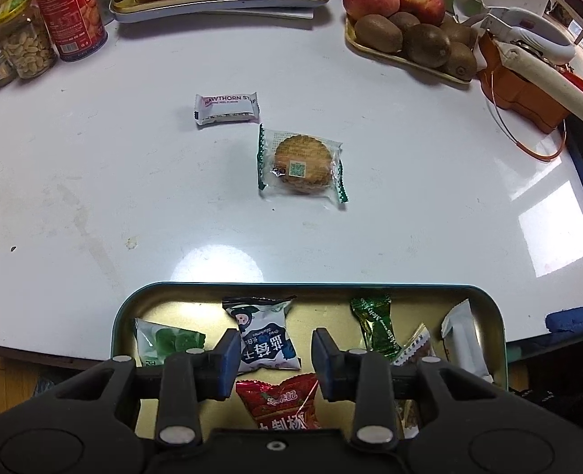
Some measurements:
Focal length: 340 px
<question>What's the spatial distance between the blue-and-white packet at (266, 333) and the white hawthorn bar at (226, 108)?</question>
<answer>about 8.5 inches</answer>
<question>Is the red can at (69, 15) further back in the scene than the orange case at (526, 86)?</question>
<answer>no</answer>
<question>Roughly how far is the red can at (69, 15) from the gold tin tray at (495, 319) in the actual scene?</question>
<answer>about 22.0 inches</answer>
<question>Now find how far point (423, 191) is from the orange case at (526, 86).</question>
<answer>about 10.4 inches</answer>
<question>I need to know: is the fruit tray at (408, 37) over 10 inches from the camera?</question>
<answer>yes</answer>
